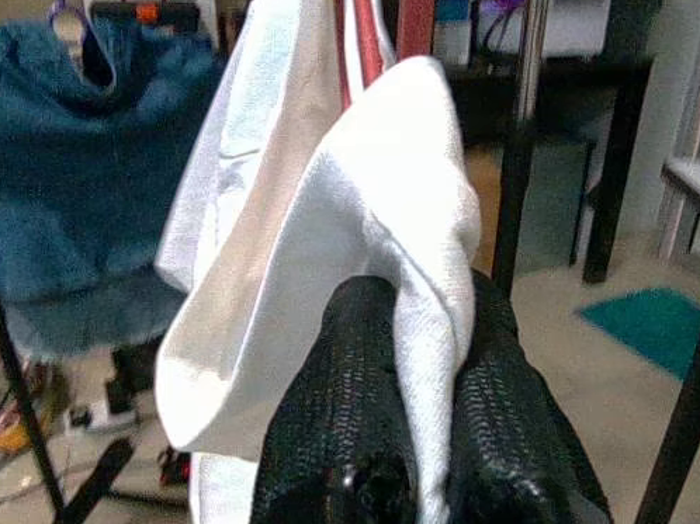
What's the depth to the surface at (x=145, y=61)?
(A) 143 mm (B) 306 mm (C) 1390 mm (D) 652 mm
D
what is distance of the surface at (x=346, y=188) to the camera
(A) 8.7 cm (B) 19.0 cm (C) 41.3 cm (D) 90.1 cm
A
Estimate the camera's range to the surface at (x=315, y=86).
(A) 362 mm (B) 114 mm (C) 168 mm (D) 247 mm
C
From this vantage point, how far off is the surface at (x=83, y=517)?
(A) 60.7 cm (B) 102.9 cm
B
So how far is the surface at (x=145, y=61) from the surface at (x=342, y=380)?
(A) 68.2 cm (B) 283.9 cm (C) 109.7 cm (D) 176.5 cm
A
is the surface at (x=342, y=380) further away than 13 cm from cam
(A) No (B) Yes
A
